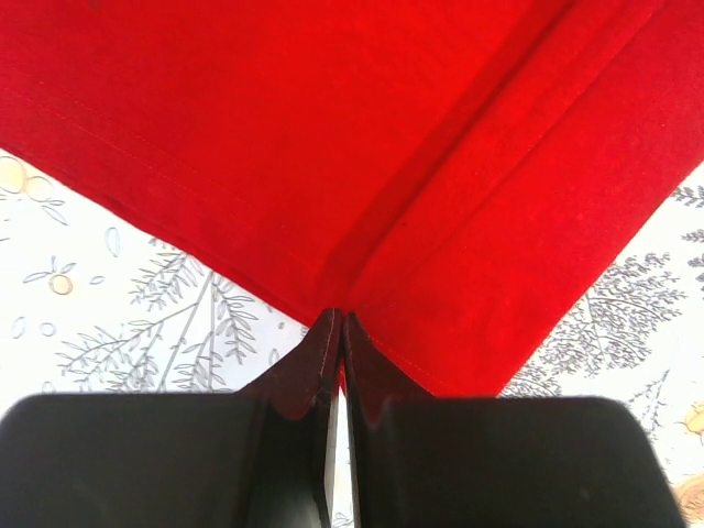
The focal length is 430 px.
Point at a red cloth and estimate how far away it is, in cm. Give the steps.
Pixel: (433, 169)
Endpoints: (89, 197), (663, 197)
Span in the image = 663 − 89 = 574 px
Real span ≈ 20.3 cm
Distance from the camera = focal length × real span ÷ span in the image = 430 × 20.3 ÷ 574 = 15.2 cm
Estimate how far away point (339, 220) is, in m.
0.154
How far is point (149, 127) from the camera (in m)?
0.140
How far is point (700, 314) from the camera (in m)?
0.174
